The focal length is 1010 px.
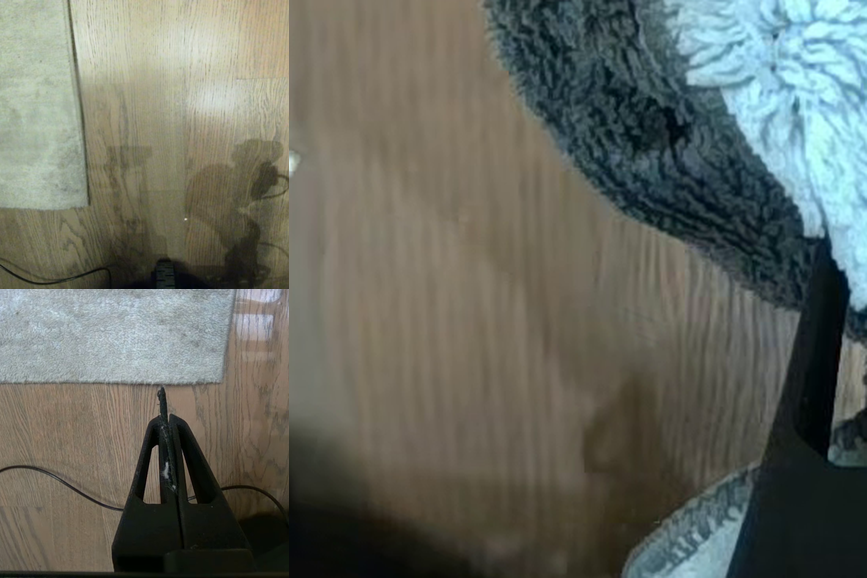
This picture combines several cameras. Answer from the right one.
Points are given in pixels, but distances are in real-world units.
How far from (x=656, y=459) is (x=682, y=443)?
1.7cm

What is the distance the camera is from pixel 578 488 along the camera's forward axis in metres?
0.542

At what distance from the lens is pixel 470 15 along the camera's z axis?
42.0 centimetres

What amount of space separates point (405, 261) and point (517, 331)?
2.29 inches

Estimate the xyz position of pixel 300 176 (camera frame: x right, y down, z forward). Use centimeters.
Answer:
(-11.5, -5.1, 48.5)

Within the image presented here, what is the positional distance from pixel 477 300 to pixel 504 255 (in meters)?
0.029

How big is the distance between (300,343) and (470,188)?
0.128 metres

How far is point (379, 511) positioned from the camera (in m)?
0.586

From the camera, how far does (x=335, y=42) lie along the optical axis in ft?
1.461

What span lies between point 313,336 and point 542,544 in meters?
0.156

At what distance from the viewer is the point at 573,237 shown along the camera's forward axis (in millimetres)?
462

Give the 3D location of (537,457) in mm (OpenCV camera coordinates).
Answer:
(-17, 82, 537)

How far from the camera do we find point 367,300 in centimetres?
51.3

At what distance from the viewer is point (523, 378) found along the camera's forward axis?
0.512 metres

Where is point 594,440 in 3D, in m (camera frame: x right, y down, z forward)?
(0.010, 0.072, 0.521)

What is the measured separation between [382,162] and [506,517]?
202 mm

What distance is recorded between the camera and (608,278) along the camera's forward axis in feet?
1.536

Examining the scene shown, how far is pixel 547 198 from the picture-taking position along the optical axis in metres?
0.456
